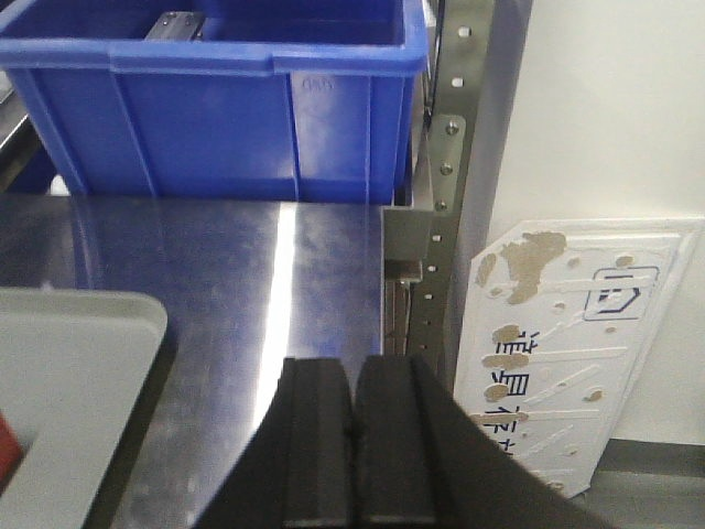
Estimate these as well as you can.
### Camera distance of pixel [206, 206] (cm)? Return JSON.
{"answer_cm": 48.3}

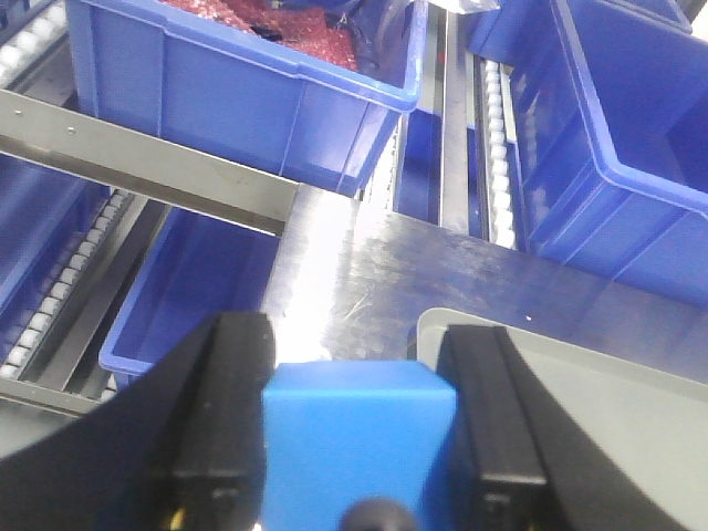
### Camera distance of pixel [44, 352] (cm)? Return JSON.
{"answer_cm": 91.7}

